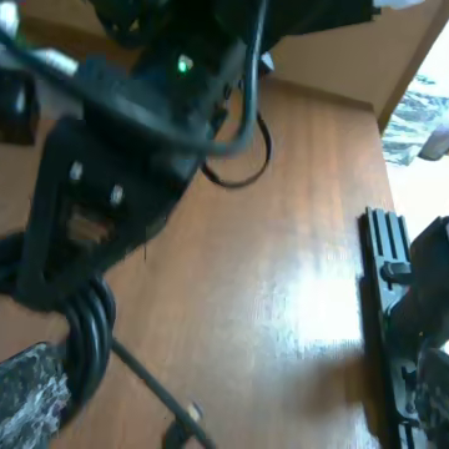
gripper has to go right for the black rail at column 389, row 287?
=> Yes
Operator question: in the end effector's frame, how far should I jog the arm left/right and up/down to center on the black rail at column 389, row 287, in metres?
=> 0.177 metres right; 0.216 metres down
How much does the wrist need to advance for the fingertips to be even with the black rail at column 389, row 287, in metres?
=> Approximately 0.345 metres
